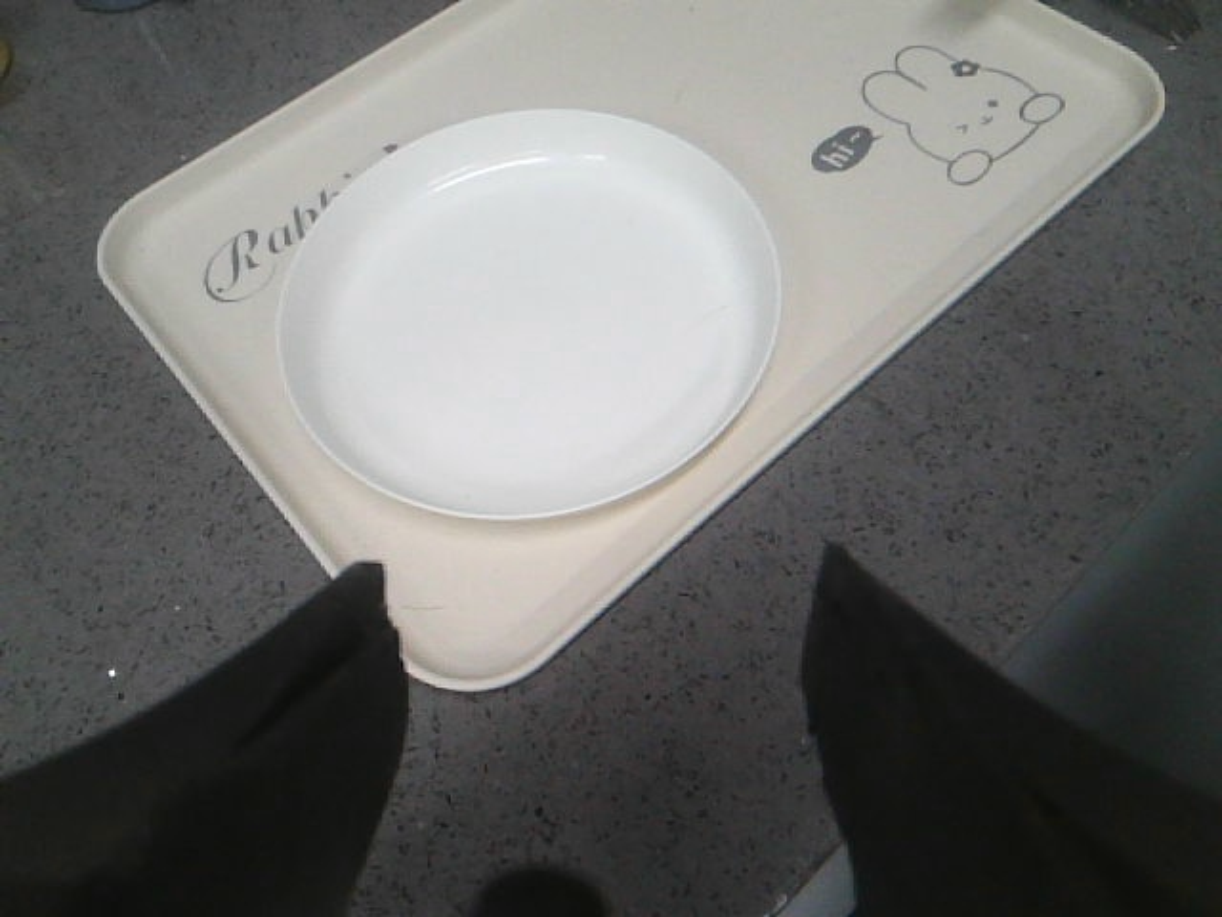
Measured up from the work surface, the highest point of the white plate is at 0.7 inches.
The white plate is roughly 7.2 inches across.
